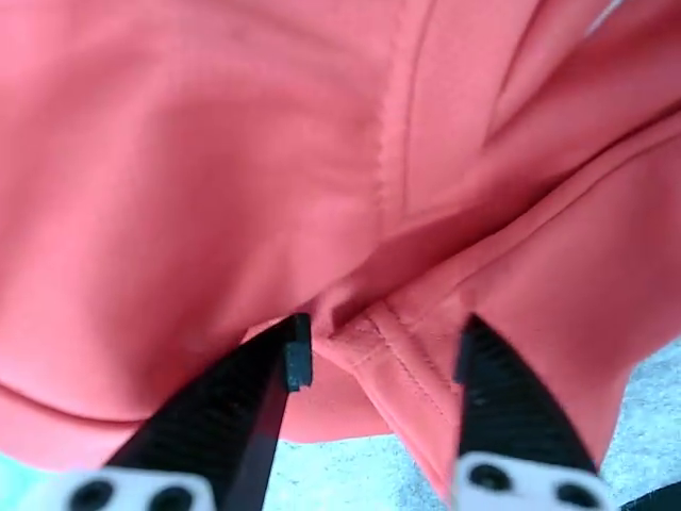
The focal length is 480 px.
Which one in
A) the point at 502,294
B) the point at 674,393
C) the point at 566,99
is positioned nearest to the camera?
the point at 566,99

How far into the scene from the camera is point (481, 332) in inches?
4.56

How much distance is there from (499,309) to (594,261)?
2.9 centimetres

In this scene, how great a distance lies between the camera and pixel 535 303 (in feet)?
0.458

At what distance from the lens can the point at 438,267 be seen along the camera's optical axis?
0.138 meters

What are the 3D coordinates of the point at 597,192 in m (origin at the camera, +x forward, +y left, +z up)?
(0.127, -0.070, 0.015)

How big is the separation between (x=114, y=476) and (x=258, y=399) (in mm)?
30

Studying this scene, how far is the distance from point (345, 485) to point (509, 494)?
0.494ft

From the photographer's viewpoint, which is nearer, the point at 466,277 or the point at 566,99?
the point at 566,99

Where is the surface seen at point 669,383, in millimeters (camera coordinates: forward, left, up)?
(186, -132, -52)

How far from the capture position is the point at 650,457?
0.216 m

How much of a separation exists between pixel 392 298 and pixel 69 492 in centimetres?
9.4

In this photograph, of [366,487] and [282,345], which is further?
[366,487]

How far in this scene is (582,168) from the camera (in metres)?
0.126

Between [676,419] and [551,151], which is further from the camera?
[676,419]

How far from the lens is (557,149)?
0.121 metres

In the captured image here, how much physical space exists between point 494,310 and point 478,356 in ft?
0.116

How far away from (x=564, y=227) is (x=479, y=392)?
0.059 metres

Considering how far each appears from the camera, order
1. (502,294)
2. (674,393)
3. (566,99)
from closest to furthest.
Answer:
(566,99) < (502,294) < (674,393)

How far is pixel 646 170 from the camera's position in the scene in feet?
0.410

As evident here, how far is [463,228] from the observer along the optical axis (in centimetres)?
13.3

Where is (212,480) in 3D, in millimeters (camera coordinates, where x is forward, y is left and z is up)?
(78, 19, -37)

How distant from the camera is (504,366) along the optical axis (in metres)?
0.103
